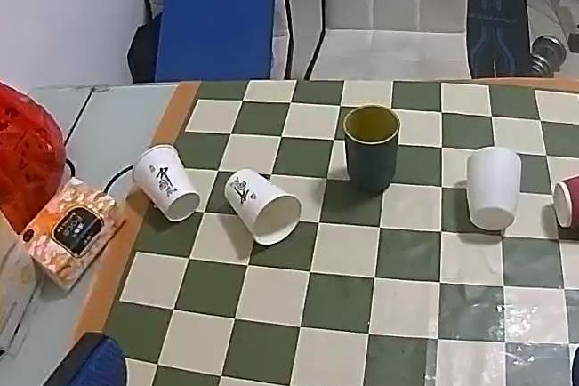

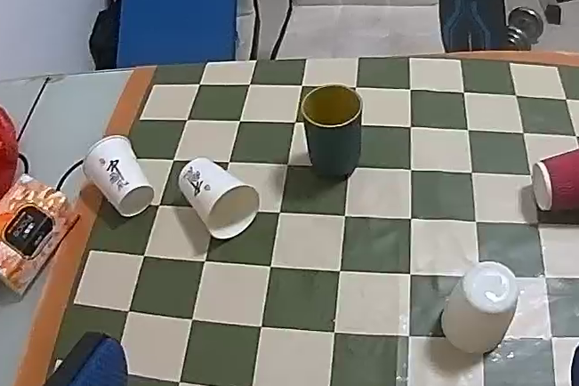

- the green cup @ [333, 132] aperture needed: 3 inches
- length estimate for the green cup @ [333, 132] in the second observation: 5 inches
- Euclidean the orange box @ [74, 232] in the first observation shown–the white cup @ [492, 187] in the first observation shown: 22 inches
